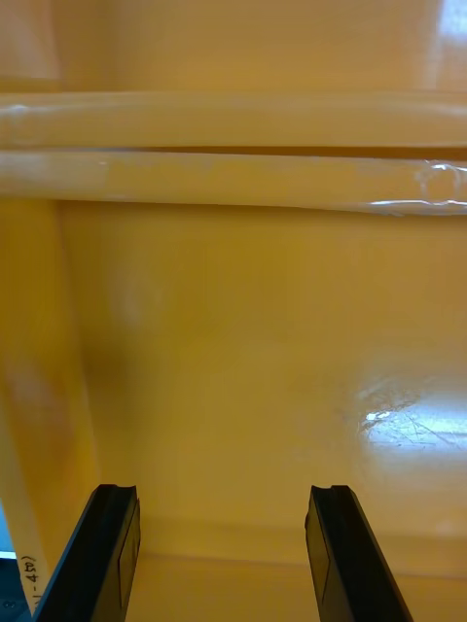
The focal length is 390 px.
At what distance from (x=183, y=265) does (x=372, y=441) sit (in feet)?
0.522

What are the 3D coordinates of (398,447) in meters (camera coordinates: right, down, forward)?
(0.108, 0.086, 0.238)

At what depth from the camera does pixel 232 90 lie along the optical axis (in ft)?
0.543

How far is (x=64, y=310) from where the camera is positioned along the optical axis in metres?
0.207

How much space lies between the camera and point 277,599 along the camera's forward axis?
0.895 feet

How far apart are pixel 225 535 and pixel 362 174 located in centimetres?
26.7

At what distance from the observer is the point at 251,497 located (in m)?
0.262

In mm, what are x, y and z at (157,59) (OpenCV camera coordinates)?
(-29, -107, 163)

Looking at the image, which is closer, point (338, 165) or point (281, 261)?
point (338, 165)

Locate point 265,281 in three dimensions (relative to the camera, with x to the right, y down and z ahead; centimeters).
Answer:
(2.1, -1.5, 20.0)

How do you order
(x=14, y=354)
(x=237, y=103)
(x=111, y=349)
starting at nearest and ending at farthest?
(x=237, y=103), (x=14, y=354), (x=111, y=349)

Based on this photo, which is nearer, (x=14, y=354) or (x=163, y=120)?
(x=163, y=120)

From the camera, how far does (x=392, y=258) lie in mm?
191

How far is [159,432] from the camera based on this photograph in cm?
24.4

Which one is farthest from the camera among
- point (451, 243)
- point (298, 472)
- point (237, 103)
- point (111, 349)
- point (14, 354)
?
point (298, 472)

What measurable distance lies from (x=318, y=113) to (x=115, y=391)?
0.187 m

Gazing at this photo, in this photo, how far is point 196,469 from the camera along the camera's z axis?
25.5 cm

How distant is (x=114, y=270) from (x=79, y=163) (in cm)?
8.8

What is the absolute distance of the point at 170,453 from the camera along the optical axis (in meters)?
0.251

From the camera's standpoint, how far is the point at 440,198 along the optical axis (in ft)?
0.389

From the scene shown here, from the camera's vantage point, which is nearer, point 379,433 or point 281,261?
point 281,261

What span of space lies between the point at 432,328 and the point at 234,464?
0.480 ft

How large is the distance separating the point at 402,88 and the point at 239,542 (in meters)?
0.299
